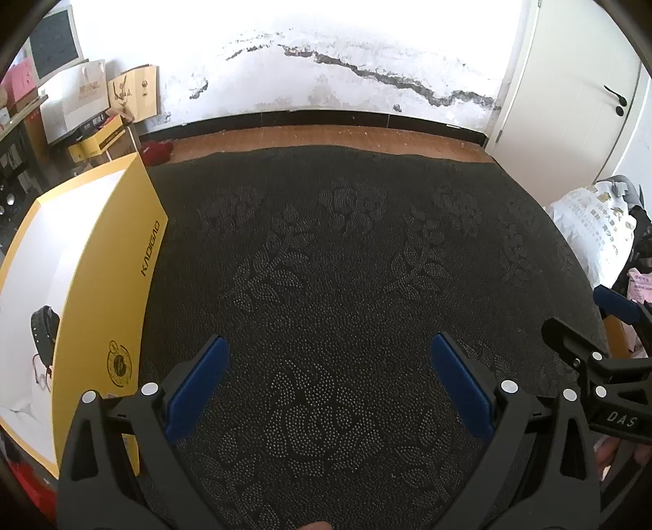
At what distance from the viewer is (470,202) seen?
13.34 inches

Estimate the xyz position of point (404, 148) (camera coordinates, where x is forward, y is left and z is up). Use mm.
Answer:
(1282, -447, 664)

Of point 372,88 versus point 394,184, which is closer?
point 394,184

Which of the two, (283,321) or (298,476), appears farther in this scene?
(283,321)

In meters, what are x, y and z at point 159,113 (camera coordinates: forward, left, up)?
(1.099, 1.053, 0.947)

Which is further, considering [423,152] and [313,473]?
[423,152]

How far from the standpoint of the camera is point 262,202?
0.30 m

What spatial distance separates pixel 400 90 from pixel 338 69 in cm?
39.9

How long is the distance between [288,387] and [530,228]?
43.7 cm

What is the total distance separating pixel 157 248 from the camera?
0.24m

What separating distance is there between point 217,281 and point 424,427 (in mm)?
237

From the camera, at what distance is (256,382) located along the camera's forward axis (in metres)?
0.18

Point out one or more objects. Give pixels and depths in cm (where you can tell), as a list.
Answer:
- open yellow box [102, 294]
- dark patterned cloth [346, 285]: 24.2 cm
- thin red cord [34, 365]
- black band [43, 330]

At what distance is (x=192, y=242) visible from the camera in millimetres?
261

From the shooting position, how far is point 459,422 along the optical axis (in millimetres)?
165

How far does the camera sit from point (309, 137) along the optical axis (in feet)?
4.18

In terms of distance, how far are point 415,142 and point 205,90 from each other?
1.31 metres

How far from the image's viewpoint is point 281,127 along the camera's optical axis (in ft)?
4.38
